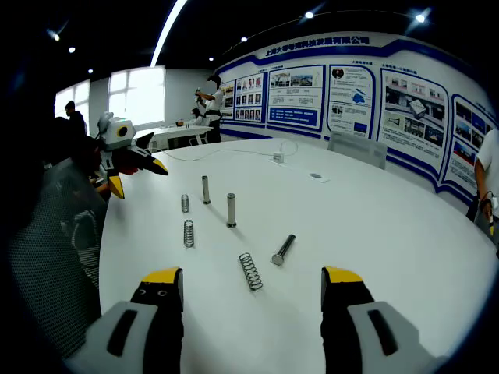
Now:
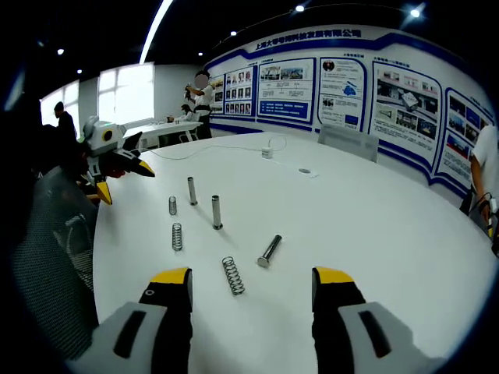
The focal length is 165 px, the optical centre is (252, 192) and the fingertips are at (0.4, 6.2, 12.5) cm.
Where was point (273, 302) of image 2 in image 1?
[286, 300]
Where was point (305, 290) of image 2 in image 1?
[314, 289]
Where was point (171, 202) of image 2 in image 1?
[183, 200]
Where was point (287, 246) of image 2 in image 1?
[300, 245]
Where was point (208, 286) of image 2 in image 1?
[223, 282]
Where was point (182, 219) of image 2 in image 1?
[195, 216]
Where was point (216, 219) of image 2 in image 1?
[230, 217]
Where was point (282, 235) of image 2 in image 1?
[296, 235]
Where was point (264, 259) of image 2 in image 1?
[279, 256]
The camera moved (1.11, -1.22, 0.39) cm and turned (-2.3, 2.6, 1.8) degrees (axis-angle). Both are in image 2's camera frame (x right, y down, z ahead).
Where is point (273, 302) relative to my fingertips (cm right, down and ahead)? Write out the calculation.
In image 1: (286, 300)
Lens distortion: too large to triangulate
Depth by eye ≈ 15.6 cm
Right of the camera ≈ 2.4 cm
Down from the camera ≈ 12.5 cm
Offset = (right, down, depth) − fingertips = (2.4, 12.5, 15.6) − (0.4, 6.2, 12.5) = (2.0, 6.3, 3.1) cm
If I closed now, would that point be between the fingertips? no
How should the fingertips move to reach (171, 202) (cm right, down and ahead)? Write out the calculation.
In image 1: (183, 200)
Lens distortion: small
Corrected for the turn = (183, 200) rotated by (2.3, -2.6, -1.8) degrees = (174, 196)
Shift in y = 196 − 202 = -6 px, too small to triangulate
Depth by eye ≈ 31.3 cm
Right of the camera ≈ -16.9 cm
Down from the camera ≈ 2.0 cm
Offset = (right, down, depth) − fingertips = (-16.9, 2.0, 31.3) − (0.4, 6.2, 12.5) = (-17.3, -4.2, 18.8) cm
If I closed now, would that point be between the fingertips? no
